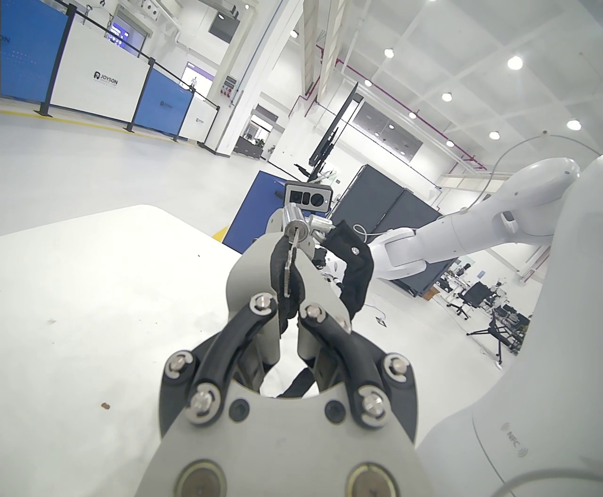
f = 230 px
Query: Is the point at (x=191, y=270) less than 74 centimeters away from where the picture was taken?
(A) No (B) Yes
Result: (B) Yes
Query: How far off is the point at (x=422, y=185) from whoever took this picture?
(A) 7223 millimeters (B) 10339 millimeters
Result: (A) 7223 millimeters
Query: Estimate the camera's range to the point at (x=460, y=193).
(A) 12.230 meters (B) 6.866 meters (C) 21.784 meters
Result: (B) 6.866 meters
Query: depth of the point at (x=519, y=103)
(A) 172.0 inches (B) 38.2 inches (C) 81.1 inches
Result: (A) 172.0 inches
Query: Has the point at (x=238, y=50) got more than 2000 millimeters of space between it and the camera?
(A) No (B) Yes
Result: (B) Yes
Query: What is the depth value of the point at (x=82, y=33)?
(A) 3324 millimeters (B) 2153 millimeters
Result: (B) 2153 millimeters
